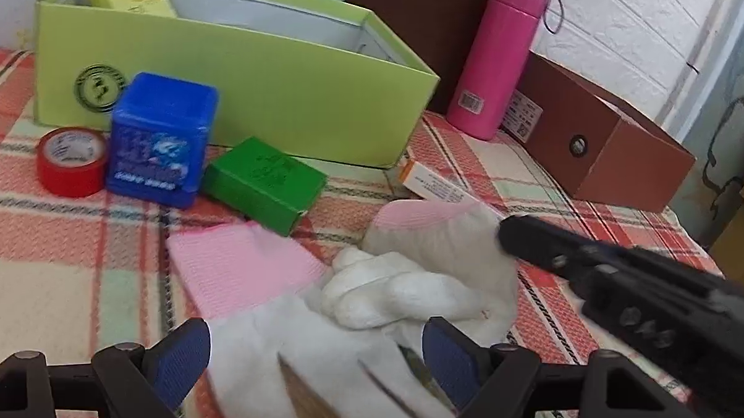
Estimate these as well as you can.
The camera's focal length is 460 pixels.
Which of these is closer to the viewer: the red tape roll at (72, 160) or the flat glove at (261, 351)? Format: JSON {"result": "flat glove"}
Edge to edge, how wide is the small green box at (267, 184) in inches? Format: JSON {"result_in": 2.5}
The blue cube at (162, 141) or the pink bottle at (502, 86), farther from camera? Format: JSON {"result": "pink bottle"}
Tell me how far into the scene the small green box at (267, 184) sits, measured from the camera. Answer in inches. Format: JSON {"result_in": 10.5}
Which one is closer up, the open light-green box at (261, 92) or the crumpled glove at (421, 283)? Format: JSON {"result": "crumpled glove"}
